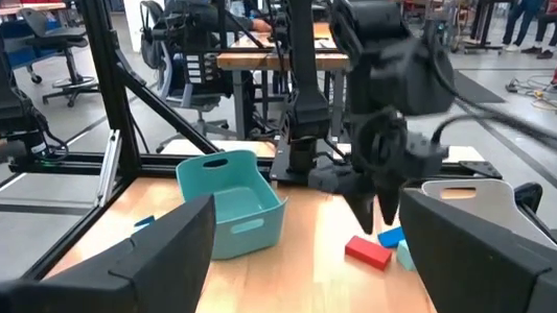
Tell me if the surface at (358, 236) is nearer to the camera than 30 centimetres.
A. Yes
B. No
B. No
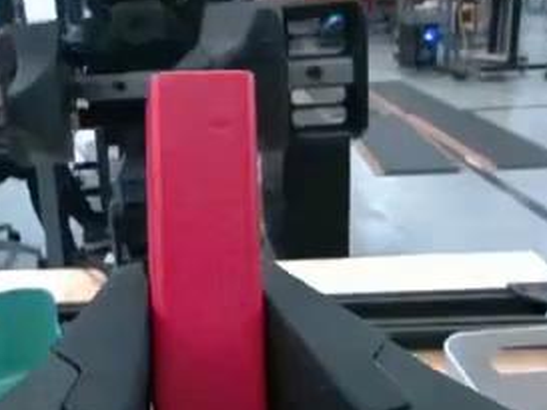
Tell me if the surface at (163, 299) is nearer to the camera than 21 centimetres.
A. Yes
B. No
A. Yes
